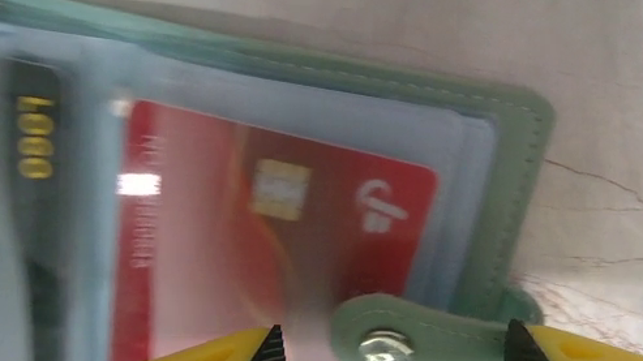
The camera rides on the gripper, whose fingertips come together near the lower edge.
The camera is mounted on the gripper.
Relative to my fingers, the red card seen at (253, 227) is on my left.
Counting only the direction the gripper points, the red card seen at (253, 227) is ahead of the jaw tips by 0.013 m.
